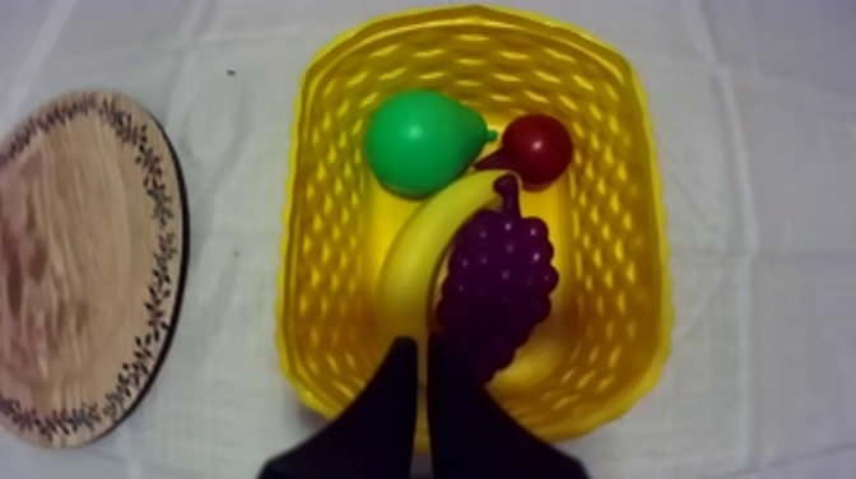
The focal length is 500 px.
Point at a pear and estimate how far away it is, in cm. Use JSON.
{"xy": [420, 139], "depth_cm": 28.5}
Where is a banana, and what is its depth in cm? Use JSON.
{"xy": [420, 249], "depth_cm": 29.0}
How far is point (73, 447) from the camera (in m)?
0.29
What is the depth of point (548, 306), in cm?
30.6
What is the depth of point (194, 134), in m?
0.35
